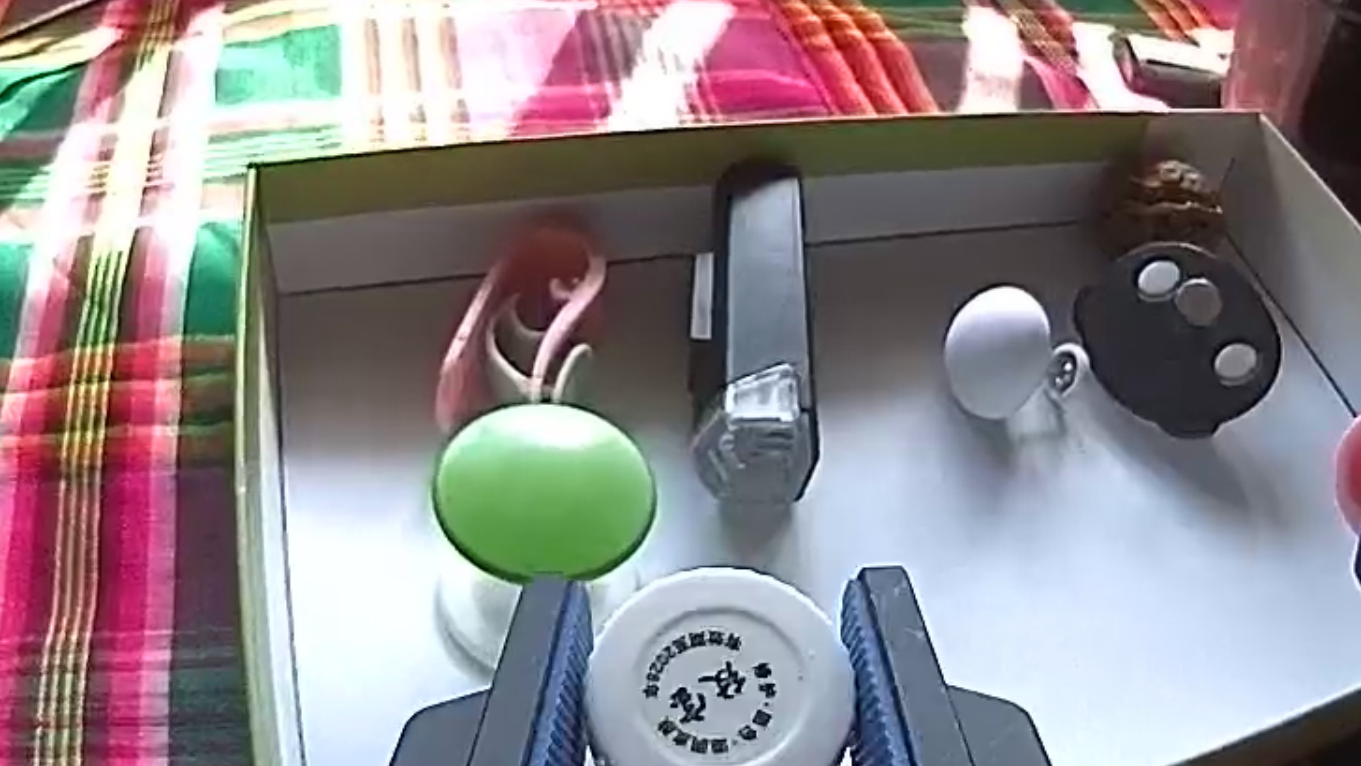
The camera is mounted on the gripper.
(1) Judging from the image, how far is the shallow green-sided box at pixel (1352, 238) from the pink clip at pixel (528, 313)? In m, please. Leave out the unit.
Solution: 0.191
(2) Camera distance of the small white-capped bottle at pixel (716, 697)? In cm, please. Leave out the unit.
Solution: 10.7
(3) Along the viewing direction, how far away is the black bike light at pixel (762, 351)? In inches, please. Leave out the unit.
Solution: 7.9
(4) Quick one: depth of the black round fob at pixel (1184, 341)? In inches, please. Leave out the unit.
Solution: 9.3
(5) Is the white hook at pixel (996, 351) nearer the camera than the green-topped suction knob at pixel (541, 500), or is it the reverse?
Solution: green-topped suction knob
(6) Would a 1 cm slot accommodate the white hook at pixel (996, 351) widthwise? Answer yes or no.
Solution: no
